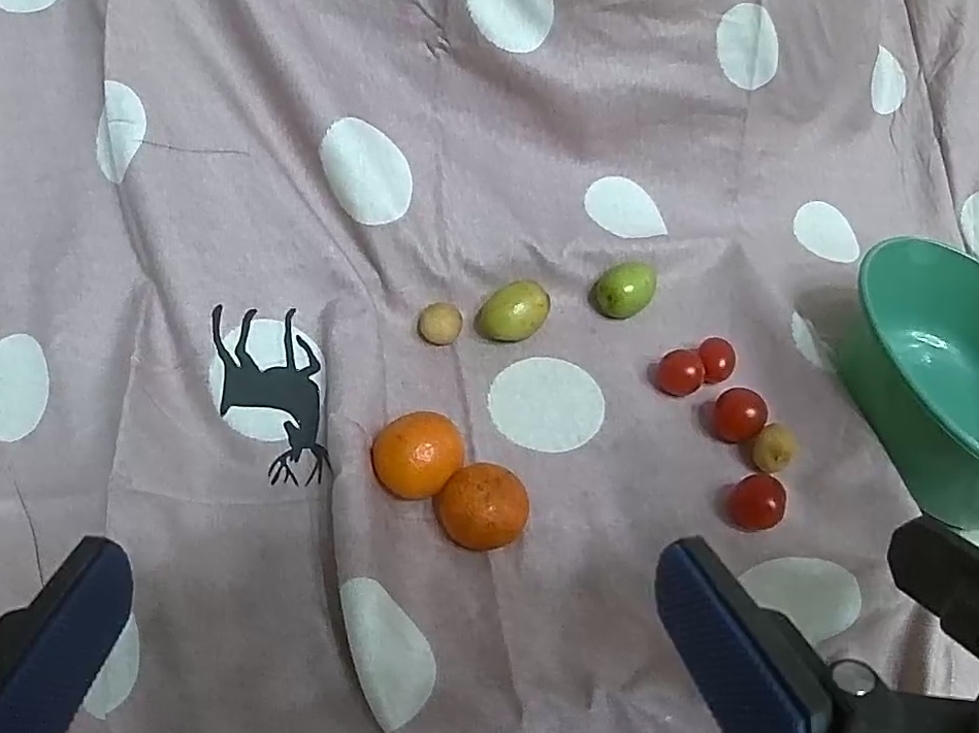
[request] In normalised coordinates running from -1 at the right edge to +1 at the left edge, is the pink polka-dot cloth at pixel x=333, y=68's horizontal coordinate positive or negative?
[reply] positive
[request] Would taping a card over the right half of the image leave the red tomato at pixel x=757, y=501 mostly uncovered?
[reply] no
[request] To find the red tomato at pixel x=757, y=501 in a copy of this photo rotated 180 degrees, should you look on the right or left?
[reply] left
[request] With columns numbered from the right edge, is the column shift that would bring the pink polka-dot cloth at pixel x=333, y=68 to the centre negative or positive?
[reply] negative
